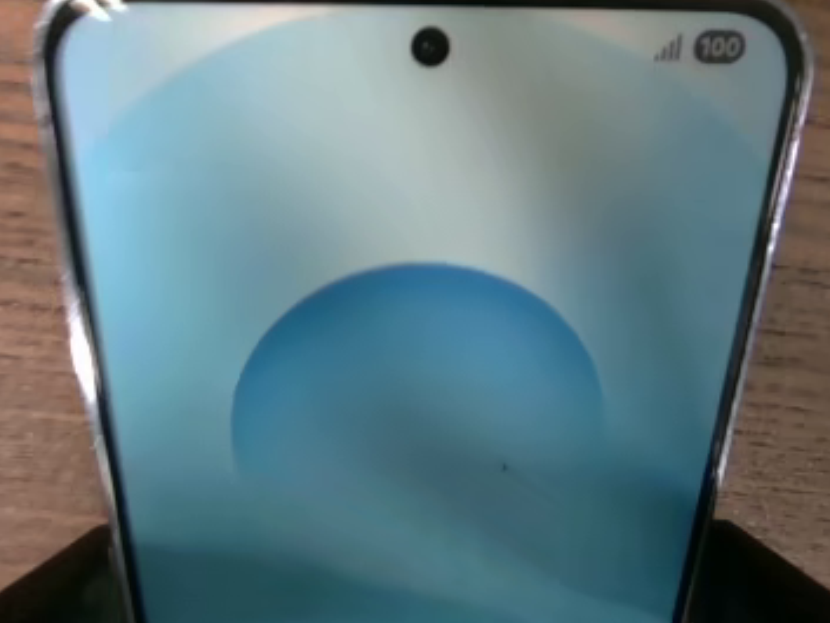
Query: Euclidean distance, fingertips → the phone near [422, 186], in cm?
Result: 5
